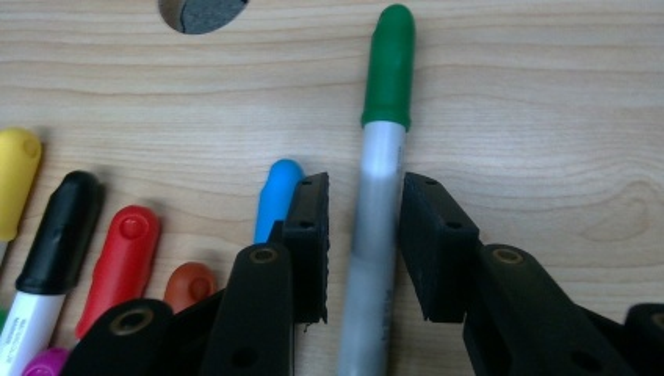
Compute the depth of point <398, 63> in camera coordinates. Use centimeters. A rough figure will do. 12 centimeters
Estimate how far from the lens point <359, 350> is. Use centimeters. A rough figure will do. 10 centimeters
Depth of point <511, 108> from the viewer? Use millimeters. 120 millimeters
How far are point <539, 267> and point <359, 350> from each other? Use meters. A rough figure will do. 0.06 meters
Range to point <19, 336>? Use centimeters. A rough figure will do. 12 centimeters
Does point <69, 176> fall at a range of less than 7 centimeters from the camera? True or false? false
